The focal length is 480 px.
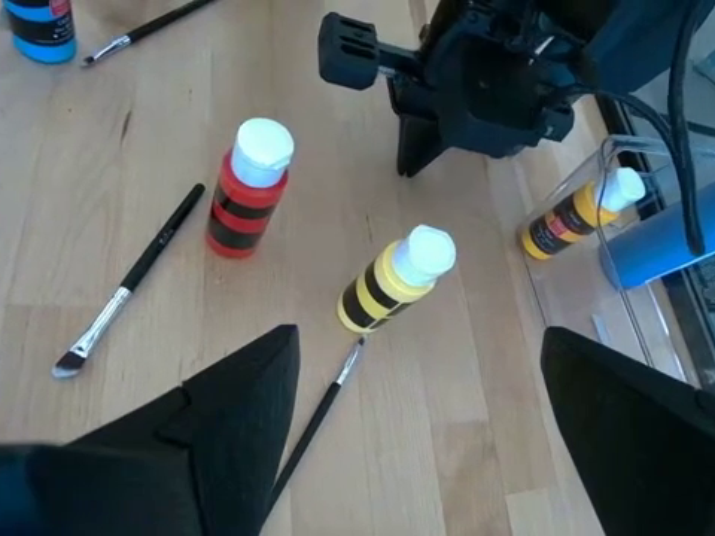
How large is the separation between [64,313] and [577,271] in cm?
38.5

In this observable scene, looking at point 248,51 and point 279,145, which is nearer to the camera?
point 279,145

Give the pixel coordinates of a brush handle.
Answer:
(309, 432)

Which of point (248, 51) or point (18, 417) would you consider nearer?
point (18, 417)

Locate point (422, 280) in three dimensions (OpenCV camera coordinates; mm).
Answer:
(34, 6, 248)

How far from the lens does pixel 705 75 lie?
109.32 inches

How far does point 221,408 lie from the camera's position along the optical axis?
68 mm

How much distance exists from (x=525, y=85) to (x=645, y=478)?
266 millimetres

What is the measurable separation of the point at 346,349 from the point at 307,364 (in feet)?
0.090

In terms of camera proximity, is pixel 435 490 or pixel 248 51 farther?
pixel 248 51

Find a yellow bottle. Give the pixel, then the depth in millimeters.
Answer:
[578, 216], 352 millimeters

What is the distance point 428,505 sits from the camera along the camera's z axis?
0.949 feet

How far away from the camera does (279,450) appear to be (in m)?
0.093

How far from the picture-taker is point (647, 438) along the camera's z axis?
7.0 cm

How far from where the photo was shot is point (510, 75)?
0.285 metres

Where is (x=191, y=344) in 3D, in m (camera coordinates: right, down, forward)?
(-0.093, 0.043, 0.277)

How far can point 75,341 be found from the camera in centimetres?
25.6

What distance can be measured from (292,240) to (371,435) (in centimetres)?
13.5

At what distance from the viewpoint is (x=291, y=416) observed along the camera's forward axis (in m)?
0.100
